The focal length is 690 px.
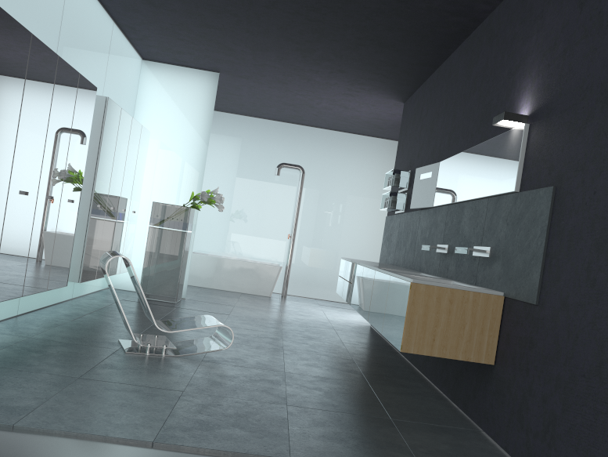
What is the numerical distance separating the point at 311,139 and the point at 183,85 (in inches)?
176

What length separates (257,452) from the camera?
3.98 meters

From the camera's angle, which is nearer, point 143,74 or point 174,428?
point 174,428

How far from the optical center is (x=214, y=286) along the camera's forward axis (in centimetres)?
1419

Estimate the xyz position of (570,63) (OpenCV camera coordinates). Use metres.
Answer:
(1.81, -1.12, 4.68)

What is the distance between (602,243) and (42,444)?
127 inches

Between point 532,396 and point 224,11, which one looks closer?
point 532,396

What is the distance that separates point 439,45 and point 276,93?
4829 mm

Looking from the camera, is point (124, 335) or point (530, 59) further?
point (124, 335)

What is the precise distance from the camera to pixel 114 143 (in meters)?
8.91

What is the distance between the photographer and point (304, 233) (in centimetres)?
1545

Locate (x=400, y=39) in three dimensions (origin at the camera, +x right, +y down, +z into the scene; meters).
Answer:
(1.15, -2.25, 8.29)

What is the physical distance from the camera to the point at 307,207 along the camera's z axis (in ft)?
50.7

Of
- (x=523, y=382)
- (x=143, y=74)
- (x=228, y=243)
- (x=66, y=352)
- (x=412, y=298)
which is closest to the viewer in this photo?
(x=523, y=382)

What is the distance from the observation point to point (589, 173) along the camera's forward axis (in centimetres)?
410

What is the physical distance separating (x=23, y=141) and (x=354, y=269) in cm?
434

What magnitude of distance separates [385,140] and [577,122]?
1123 cm

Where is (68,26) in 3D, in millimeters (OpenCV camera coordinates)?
(-2576, -2210, 7784)

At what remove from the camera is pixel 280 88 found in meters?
12.1

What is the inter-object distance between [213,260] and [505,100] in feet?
29.9

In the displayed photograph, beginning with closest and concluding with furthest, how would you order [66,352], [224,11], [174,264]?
[66,352]
[224,11]
[174,264]

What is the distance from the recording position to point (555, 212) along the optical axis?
14.9 feet

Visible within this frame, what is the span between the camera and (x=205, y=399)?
16.6 feet
